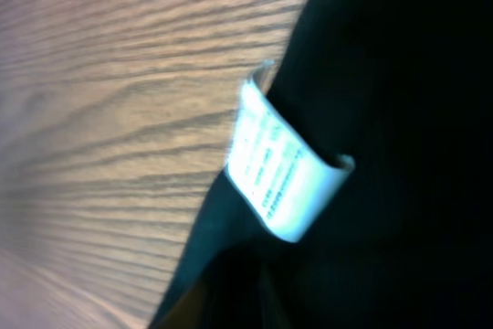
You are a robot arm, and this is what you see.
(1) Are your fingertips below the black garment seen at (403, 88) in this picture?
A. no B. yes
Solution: B
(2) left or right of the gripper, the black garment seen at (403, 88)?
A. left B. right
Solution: B
